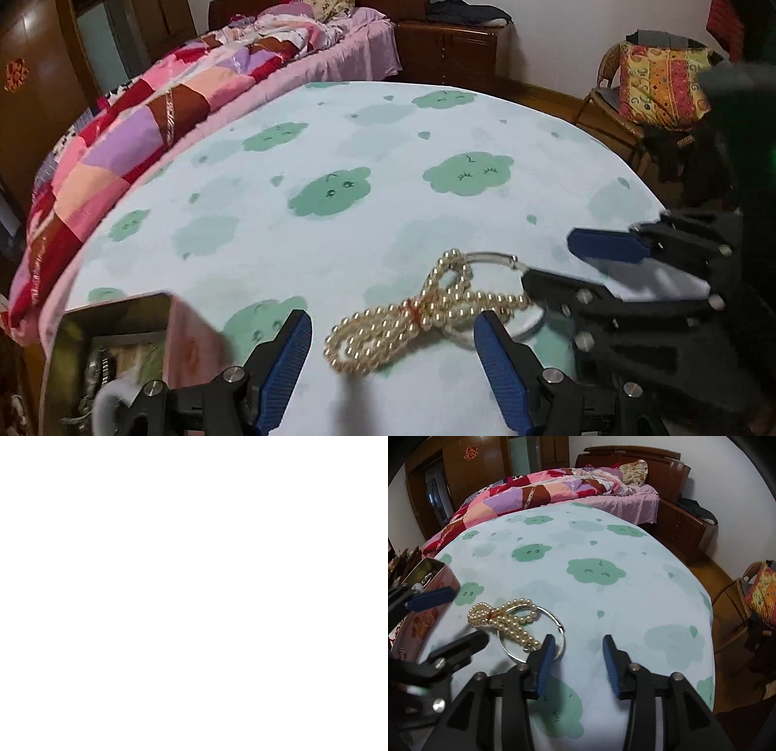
* **camera depth of the surface at <478, 568>:** 201 millimetres
* **the surface at <654, 489> depth:** 1032 millimetres
* **camera-to-surface at <496, 508> distance:** 644 millimetres
